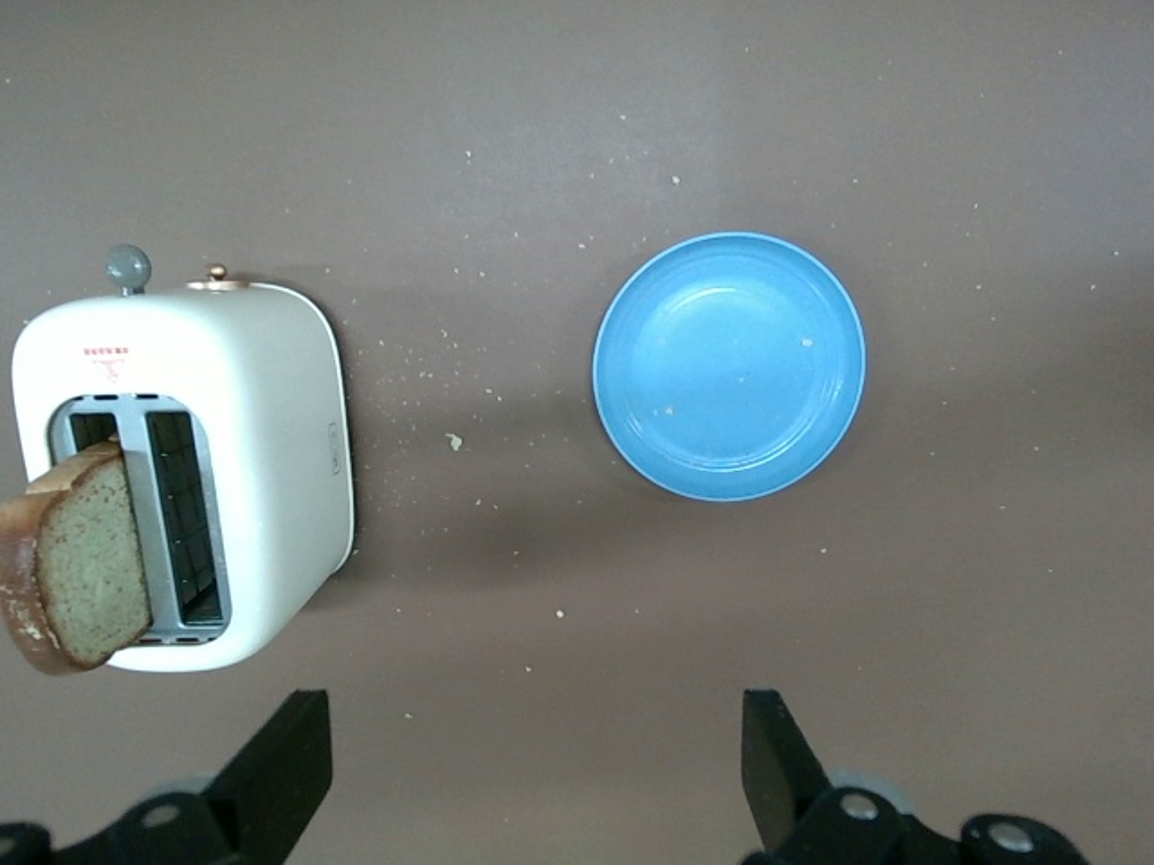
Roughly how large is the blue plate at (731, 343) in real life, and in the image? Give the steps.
True size ≈ 19.8 cm
Edges: (594, 366), (864, 366)
Apparent size = 864 − 594 = 270 px
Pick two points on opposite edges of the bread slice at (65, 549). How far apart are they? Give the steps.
True size ≈ 10.2 cm
Edges: (51, 471), (86, 668)
Apparent size = √((86 − 51)² + (668 − 471)²) = 200 px
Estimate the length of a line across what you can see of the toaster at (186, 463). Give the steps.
True size ≈ 21.6 cm
Edges: (167, 293), (209, 667)
Apparent size = √((209 − 167)² + (667 − 293)²) = 376 px
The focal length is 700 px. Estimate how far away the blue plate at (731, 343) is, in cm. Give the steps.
Distance = focal length × true size / apparent size = 700 × 19.8 / 270 = 51.3 cm
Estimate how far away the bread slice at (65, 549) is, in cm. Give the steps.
Distance = focal length × true size / apparent size = 700 × 10.2 / 200 = 35.7 cm
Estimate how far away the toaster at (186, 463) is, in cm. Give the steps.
Distance = focal length × true size / apparent size = 700 × 21.6 / 376 = 40.2 cm
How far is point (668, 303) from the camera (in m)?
0.515
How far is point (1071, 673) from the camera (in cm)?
59.8
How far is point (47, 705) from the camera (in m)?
0.598
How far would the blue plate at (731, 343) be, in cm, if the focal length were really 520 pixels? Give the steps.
Distance = focal length × true size / apparent size = 520 × 19.8 / 270 = 38.1 cm
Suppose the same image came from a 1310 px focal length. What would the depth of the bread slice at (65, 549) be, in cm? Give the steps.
Distance = focal length × true size / apparent size = 1310 × 10.2 / 200 = 66.8 cm
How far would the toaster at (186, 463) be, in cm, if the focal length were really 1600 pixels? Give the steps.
Distance = focal length × true size / apparent size = 1600 × 21.6 / 376 = 91.9 cm
